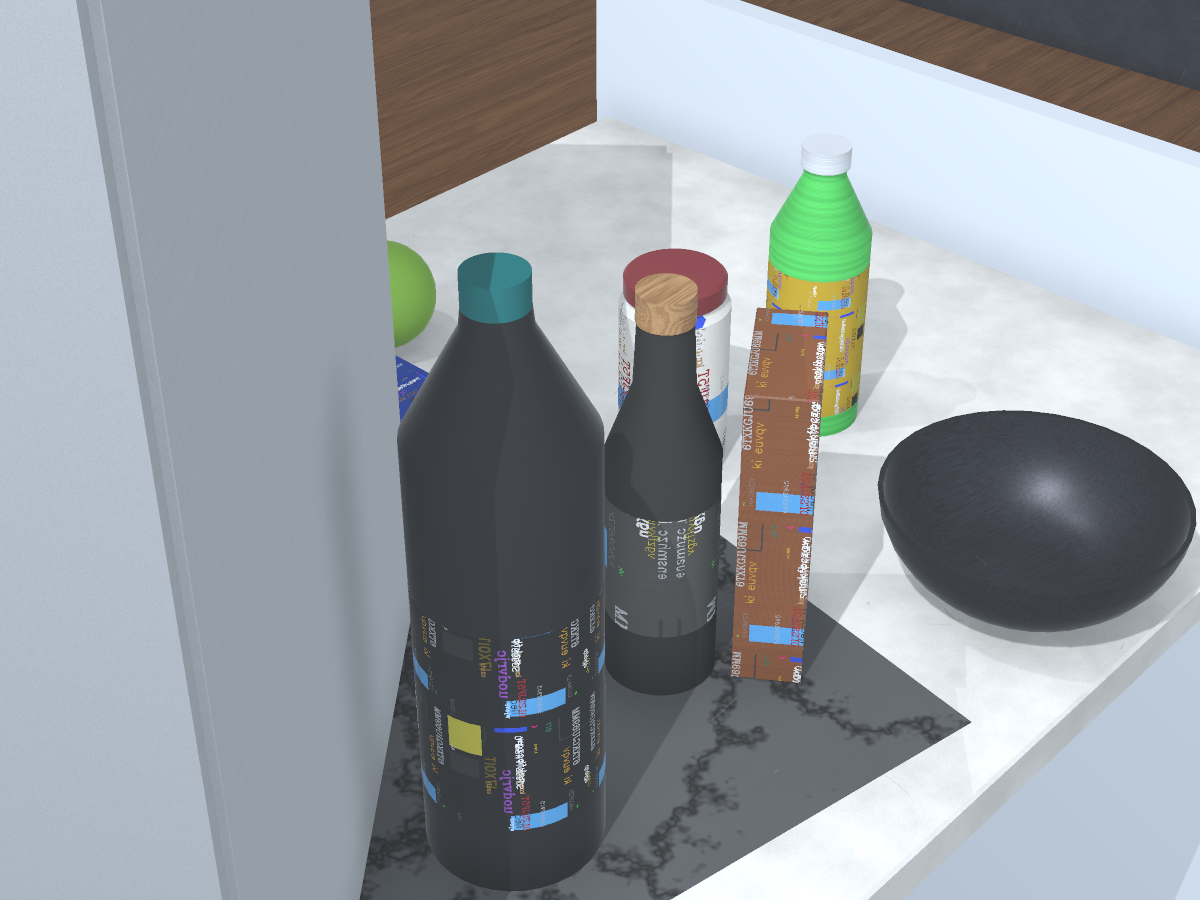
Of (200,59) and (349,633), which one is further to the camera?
(349,633)

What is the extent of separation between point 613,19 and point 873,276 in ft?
1.10

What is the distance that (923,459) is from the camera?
1.15 m

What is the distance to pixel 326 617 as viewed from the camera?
820mm

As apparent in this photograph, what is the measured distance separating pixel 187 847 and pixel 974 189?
0.92 meters

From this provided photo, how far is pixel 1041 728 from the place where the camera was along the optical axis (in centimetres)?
102.1

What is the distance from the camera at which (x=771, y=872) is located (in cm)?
93.9

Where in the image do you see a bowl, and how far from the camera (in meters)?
(1034, 518), 1.157 meters

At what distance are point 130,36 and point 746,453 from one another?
1.689 feet

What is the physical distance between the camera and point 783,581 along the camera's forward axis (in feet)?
3.32

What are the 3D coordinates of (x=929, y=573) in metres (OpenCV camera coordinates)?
(0.176, 0.066, 1.050)

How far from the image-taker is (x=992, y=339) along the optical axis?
1340mm

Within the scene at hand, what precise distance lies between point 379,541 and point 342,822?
15.5 cm

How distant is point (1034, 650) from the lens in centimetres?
107.2

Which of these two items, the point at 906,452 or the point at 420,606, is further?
the point at 906,452

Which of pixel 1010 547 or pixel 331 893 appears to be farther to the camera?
pixel 1010 547

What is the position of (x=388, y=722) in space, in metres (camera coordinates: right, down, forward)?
(-0.109, 0.141, 1.013)

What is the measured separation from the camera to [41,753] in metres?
0.61
